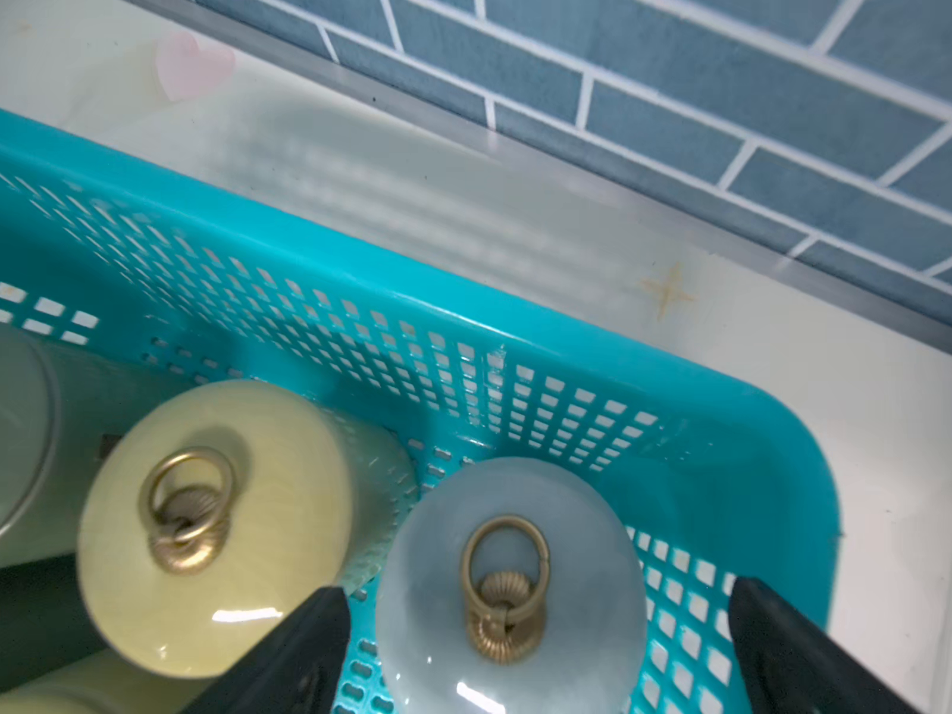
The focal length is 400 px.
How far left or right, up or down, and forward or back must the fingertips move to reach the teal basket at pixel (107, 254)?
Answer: Left by 18.2 centimetres, then up by 5.2 centimetres, then forward by 10.7 centimetres
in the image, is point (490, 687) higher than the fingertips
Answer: No
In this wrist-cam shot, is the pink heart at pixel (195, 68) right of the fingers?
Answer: No
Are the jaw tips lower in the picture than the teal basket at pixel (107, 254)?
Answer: Yes
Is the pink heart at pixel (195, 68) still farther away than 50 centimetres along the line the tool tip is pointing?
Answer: No
